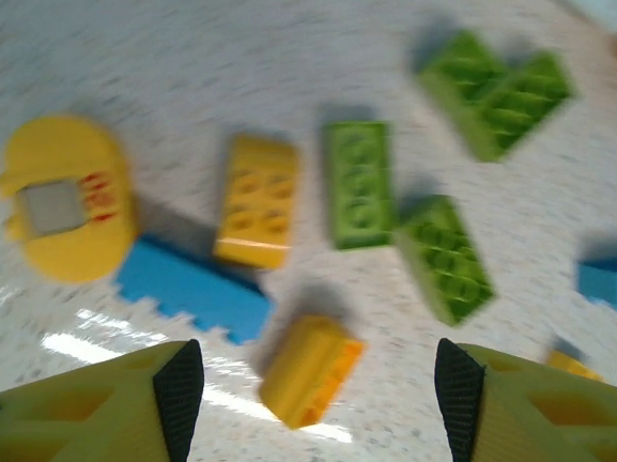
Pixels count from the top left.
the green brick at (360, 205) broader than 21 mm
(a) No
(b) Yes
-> b
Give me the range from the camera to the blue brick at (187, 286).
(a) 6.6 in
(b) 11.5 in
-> a
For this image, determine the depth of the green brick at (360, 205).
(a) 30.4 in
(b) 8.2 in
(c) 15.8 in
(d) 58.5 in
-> b
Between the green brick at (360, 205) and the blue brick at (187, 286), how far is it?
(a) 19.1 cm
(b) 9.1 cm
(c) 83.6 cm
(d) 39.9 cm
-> b
